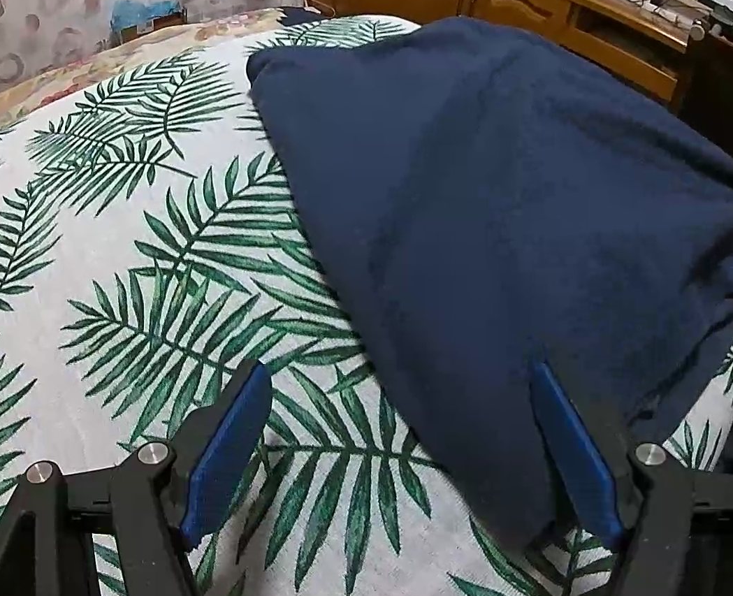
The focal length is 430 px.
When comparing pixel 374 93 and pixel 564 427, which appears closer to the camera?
pixel 564 427

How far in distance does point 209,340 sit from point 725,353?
0.230 meters

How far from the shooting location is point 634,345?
139mm

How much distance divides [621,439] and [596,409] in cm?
1.1

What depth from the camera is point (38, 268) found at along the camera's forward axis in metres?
0.168

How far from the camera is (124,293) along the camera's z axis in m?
0.165

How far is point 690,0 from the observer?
2.701 feet

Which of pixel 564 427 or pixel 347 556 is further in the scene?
pixel 347 556

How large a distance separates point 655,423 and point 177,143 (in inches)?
11.16

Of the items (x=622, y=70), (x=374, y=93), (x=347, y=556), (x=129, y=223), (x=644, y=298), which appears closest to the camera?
(x=347, y=556)

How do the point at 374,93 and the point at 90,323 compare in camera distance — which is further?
the point at 374,93

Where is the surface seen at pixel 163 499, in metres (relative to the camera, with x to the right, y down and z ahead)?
(-0.039, 0.038, 0.069)

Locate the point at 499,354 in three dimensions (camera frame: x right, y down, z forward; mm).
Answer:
(43, 19, 136)

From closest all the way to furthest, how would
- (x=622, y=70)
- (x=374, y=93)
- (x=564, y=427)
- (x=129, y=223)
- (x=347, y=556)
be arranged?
1. (x=564, y=427)
2. (x=347, y=556)
3. (x=129, y=223)
4. (x=374, y=93)
5. (x=622, y=70)

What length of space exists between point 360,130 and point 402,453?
6.20 inches

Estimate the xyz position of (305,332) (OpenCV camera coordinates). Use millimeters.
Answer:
(-23, 13, 161)

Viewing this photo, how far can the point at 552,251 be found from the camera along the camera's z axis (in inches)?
6.02

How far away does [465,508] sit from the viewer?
0.124 meters

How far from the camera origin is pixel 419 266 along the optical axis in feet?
0.527

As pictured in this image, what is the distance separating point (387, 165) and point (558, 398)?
13.5 centimetres

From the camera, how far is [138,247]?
0.181 meters

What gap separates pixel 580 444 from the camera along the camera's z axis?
7.7 centimetres
